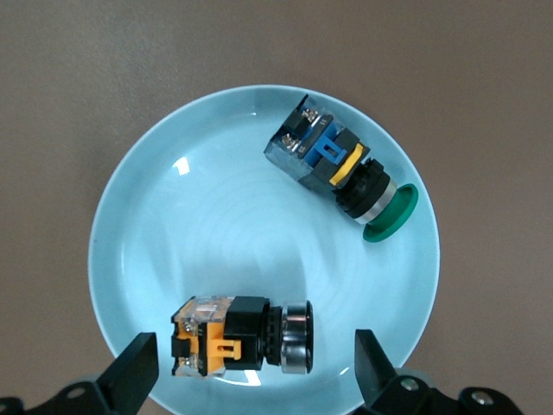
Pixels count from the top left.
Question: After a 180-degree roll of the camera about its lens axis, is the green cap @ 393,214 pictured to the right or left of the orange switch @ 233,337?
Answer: Left.

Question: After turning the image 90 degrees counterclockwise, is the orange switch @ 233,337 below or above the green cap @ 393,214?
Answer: Below.

